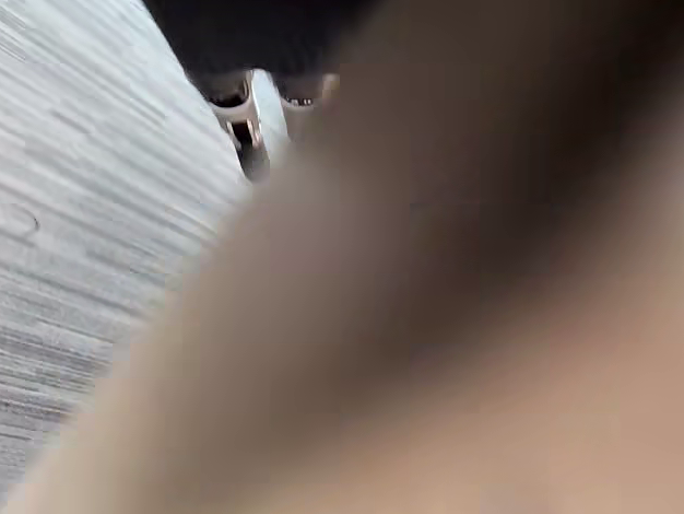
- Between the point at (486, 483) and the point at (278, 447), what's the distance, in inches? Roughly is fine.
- about 2 in
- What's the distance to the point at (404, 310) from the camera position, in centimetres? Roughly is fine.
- about 7 cm
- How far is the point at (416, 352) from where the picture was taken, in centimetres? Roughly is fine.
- about 7 cm
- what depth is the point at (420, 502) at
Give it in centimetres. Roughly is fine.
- about 8 cm
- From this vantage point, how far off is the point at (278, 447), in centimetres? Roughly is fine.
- about 8 cm
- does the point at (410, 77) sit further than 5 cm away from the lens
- yes
